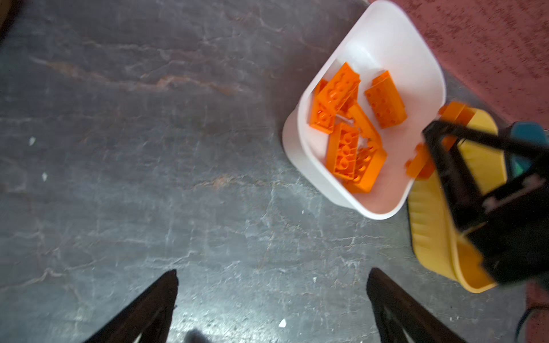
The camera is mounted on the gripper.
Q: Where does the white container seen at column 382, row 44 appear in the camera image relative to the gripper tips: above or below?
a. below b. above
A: b.
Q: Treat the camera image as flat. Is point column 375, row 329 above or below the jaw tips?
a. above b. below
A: b.
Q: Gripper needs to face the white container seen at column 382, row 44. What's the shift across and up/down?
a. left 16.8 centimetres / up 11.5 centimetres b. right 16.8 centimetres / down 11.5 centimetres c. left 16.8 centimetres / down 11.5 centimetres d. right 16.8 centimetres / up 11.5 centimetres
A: d.
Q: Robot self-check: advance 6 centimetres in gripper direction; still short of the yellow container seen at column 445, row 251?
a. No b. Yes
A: b.
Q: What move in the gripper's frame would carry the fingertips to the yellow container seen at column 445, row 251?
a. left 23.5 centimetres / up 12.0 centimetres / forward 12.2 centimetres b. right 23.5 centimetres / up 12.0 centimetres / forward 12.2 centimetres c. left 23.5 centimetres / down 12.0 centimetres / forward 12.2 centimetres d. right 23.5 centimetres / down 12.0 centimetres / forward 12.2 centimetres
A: d.
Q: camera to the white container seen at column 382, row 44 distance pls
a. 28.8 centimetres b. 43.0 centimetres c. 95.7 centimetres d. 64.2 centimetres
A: a.
